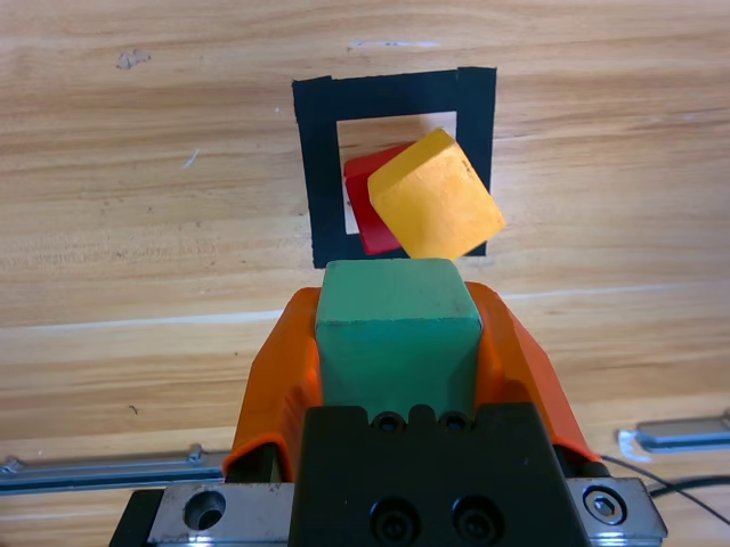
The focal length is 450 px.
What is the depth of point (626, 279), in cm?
27.6
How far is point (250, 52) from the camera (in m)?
0.218
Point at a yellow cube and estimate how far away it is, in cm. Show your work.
Pixel: (429, 196)
Endpoints: (400, 153), (467, 252)
Size in the image = sqrt((467 - 400)^2 + (252 - 153)^2) = 120 px
Physical size ≈ 4.8 cm
Depth = focal length * physical size / size in the image = 450 * 4.8 / 120 = 18.0 cm
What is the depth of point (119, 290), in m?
0.270
